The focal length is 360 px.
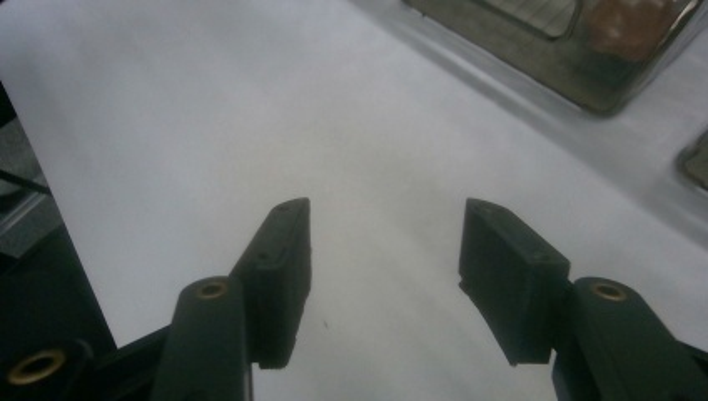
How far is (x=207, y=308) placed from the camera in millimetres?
62

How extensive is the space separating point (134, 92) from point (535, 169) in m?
0.28

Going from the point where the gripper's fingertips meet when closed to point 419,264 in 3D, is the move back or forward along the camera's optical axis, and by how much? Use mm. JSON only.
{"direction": "forward", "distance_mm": 62}

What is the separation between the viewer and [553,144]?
18.0 cm

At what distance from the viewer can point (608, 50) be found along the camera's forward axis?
0.15 metres

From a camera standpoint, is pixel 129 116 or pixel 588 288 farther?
pixel 129 116

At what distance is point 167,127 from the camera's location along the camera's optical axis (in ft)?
0.81

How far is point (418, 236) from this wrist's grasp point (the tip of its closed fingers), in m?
0.07

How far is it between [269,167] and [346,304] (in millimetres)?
93

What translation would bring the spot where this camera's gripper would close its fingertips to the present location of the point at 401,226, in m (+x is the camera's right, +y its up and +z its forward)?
(0.015, -0.006, 0.071)

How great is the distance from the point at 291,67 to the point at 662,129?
20.7 centimetres

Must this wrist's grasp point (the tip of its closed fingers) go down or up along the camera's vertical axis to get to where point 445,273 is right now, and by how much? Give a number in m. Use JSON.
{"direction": "down", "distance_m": 0.028}

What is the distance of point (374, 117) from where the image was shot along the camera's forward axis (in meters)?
0.21

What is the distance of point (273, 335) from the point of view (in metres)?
0.07

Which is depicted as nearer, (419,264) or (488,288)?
(488,288)

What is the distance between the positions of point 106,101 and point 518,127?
287 millimetres

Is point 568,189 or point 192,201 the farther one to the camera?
point 192,201

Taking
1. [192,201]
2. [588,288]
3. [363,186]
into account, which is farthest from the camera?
[192,201]

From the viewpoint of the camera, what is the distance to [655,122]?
17.2 centimetres

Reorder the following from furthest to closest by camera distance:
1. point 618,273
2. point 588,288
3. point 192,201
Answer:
point 192,201 → point 618,273 → point 588,288

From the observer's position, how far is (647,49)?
137mm

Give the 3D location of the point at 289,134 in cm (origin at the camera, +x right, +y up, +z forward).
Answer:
(-3.9, 4.0, 22.1)

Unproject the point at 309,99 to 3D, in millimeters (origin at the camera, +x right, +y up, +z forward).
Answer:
(-27, 63, 227)

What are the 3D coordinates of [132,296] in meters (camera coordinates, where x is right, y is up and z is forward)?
(-0.125, -0.055, 0.205)

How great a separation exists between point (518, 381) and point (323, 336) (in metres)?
0.09

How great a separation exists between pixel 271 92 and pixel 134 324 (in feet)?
0.52

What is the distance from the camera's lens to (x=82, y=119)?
0.888ft
